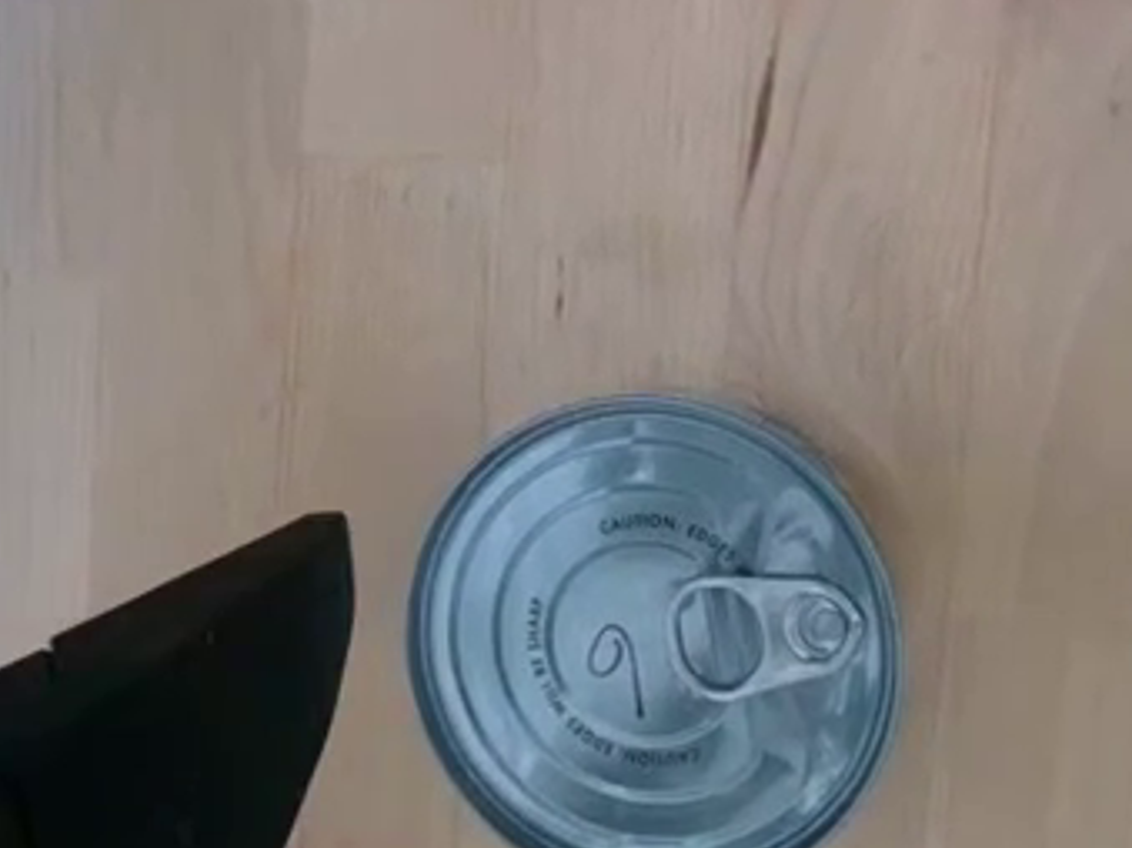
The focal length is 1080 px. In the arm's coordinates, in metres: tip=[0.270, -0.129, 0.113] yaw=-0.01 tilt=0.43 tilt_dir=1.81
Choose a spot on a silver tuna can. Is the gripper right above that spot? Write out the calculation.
Silver tuna can: pixel (652, 602)
Spot straight below the gripper: (747, 517)
Gap right in the image ≈ -0.016 m
Gap up in the image ≈ -0.014 m
Image right, in the arm's axes = (cos(yaw), sin(yaw)) = (cos(-0.01), sin(-0.01)) = (1.000, -0.010)
Image up, in the arm's axes = (-sin(yaw), cos(yaw)) = (0.010, 1.000)
Move = gap right × image right + gap up × image up = -0.016 × (1.000, -0.010) + (-0.014) × (0.010, 1.000) = (-0.016, -0.014) m
New position = tip + move = (0.270, -0.129) + (-0.016, -0.014) = (0.254, -0.143) m
Distance to move = √((-0.016)² + (-0.014)²) = 0.021 m
Lined up (within 0.02 m)? 0.021 ≥ 0.02, so no
